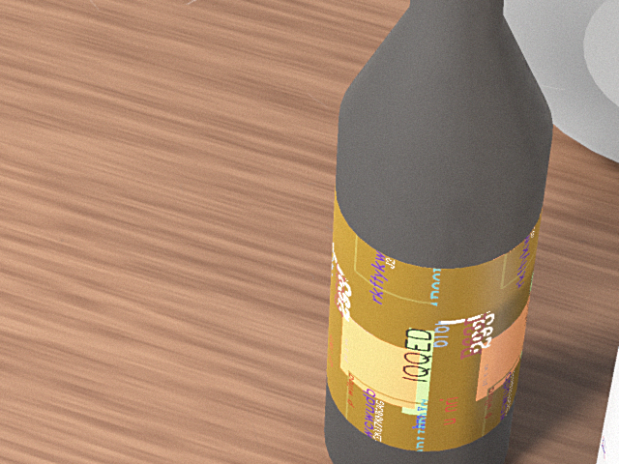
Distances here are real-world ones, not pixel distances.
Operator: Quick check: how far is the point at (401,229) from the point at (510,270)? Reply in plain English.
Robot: Looks like 0.050 m.
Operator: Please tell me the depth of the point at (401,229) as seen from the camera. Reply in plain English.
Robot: It's about 0.856 m away.
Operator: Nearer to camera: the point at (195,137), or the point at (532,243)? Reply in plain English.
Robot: The point at (532,243) is in front.
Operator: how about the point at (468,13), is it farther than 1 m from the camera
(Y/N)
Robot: N
